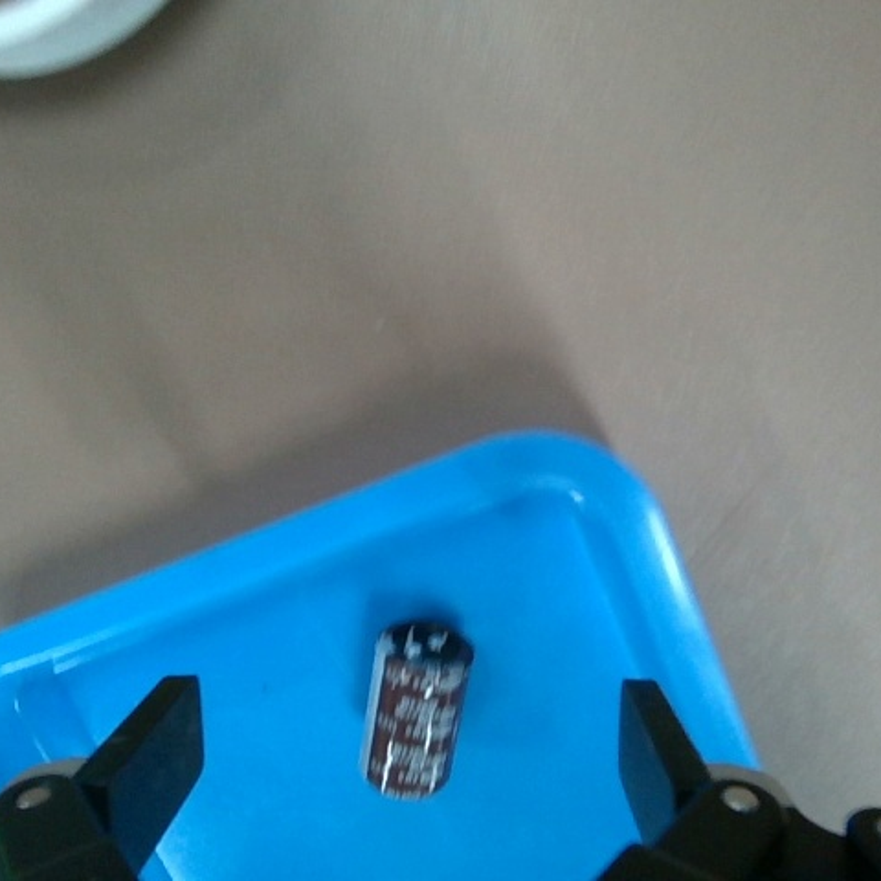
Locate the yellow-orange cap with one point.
I can't see the yellow-orange cap here.
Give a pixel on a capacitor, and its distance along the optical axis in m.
419,711, 0.205 meters
